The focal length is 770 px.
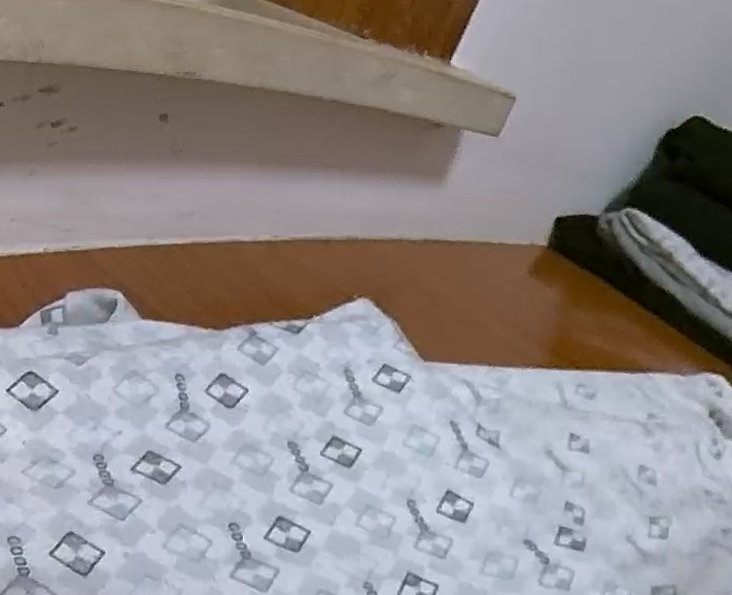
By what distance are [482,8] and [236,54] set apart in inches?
7.53

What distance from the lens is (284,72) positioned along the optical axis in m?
0.290

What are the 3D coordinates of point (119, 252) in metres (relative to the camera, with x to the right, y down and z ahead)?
(-0.105, -0.022, 0.319)

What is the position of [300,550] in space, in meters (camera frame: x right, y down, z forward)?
(-0.016, 0.055, 0.165)

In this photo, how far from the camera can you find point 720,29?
635 millimetres

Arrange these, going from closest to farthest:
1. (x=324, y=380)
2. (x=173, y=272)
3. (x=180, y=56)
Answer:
(x=324, y=380) < (x=180, y=56) < (x=173, y=272)

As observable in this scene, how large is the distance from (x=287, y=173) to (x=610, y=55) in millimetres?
289

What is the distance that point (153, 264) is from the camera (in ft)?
1.057

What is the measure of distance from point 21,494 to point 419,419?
11.4 cm

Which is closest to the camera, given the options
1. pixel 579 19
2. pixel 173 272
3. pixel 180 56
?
pixel 180 56

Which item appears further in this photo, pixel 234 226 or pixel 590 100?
pixel 590 100

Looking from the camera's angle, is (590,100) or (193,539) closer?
(193,539)

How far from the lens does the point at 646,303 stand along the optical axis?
0.570 metres

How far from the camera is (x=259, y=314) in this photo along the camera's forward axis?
31.8 cm

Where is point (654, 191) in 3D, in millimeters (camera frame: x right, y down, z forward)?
(234, -94, 608)

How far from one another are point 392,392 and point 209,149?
169 mm

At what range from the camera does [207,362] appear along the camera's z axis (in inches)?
7.66

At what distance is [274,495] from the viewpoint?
0.175m

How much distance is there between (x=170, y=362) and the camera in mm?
189

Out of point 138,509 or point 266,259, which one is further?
point 266,259

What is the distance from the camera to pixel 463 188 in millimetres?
494

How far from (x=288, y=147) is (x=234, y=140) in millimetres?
34

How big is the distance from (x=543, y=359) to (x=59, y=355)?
27.1cm
